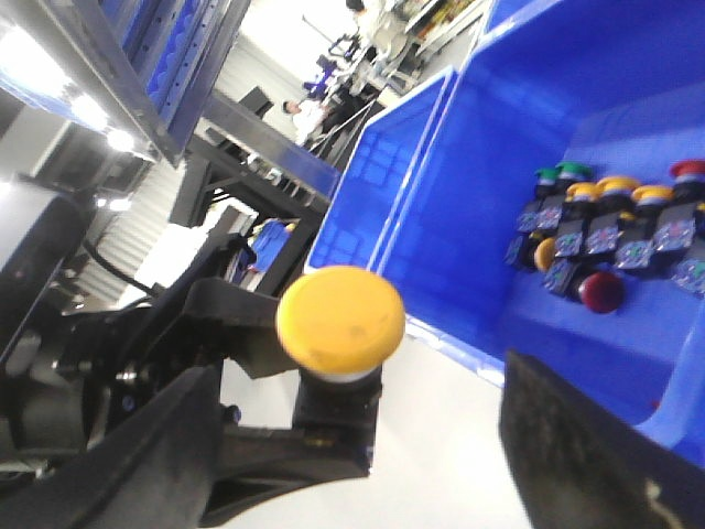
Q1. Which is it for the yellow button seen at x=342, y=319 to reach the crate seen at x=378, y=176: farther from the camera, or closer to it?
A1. Farther

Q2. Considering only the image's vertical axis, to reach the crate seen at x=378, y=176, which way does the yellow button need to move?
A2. Up

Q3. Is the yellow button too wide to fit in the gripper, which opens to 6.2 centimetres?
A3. No

